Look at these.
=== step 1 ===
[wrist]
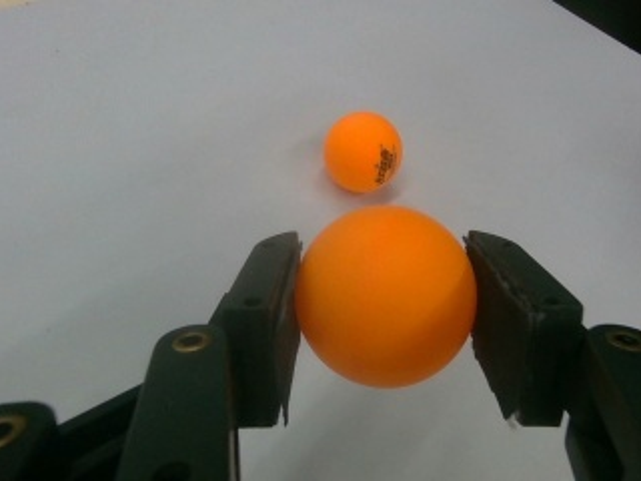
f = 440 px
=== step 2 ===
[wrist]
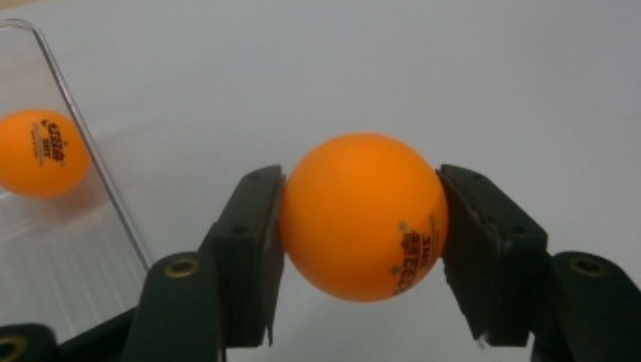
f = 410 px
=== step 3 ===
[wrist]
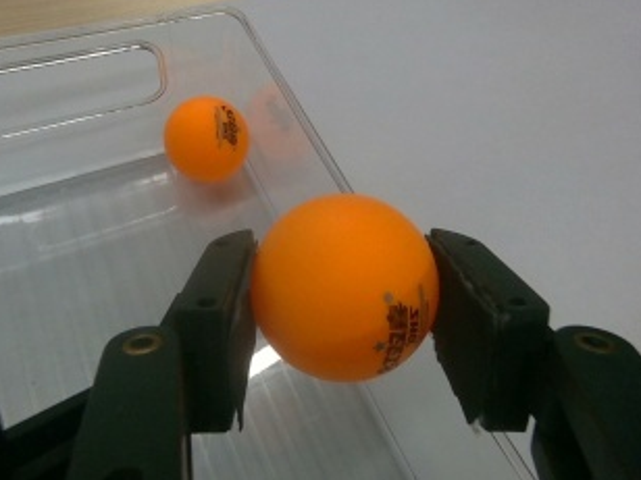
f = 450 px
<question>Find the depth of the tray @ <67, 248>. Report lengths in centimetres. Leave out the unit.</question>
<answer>20</answer>
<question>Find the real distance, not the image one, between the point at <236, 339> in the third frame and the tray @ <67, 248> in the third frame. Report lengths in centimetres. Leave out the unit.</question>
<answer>16</answer>
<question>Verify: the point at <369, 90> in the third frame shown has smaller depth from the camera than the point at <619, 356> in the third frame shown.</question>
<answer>No</answer>
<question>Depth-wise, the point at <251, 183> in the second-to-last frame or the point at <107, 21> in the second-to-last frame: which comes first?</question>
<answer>point at <251, 183> in the second-to-last frame</answer>
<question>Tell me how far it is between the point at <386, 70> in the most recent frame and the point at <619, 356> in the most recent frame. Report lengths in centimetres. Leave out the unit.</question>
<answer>27</answer>
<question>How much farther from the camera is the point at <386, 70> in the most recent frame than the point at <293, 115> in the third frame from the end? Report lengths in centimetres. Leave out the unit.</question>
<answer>4</answer>
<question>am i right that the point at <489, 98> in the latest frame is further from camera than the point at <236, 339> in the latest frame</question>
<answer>Yes</answer>
